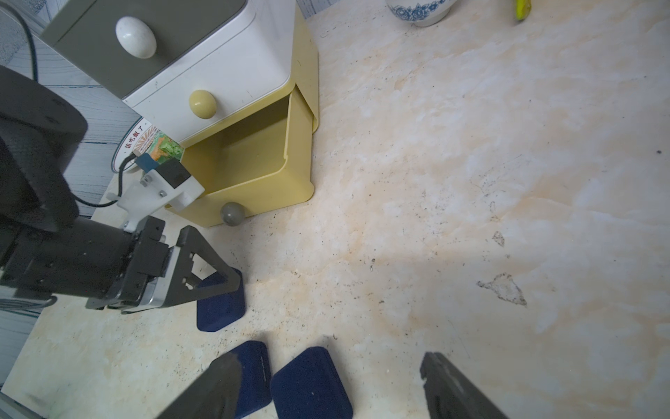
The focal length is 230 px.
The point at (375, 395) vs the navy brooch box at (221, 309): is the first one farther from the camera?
nope
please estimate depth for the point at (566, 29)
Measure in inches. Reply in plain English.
About 8.9 in from the camera.
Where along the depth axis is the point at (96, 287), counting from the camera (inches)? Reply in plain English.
6.9 in.
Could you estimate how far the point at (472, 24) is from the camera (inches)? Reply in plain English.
I'd say 11.0 in.
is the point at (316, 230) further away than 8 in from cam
yep
